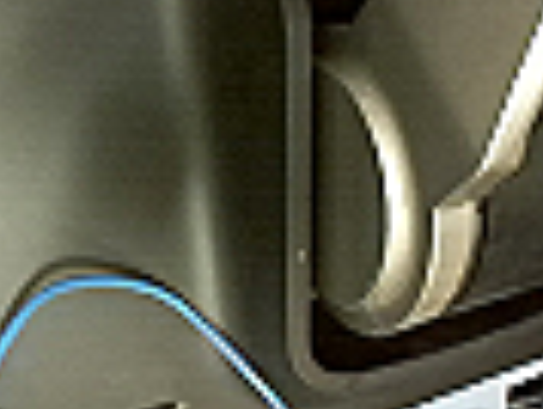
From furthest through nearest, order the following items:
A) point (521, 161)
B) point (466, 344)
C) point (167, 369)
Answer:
point (466, 344) > point (167, 369) > point (521, 161)

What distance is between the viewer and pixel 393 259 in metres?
0.19

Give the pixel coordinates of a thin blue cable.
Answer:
[112, 283]

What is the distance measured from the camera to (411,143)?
0.595 ft

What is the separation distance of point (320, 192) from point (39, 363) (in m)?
0.14

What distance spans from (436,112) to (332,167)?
0.175 feet

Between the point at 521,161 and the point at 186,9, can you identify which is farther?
the point at 186,9

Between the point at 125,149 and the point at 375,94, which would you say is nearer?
the point at 375,94

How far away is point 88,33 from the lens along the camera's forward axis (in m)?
0.21

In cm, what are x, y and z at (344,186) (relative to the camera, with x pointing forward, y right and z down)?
(20.9, 2.8, -0.7)

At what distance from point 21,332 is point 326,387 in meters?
0.14

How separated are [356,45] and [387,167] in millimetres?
48

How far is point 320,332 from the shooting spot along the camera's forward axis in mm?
283

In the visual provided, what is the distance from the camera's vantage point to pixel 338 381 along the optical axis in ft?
0.88

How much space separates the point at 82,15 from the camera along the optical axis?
20.9 cm

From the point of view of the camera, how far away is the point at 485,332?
0.31 metres

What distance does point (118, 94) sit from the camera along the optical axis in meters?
0.22

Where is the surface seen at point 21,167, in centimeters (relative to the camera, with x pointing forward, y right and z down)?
(21.0, -9.8, -1.4)
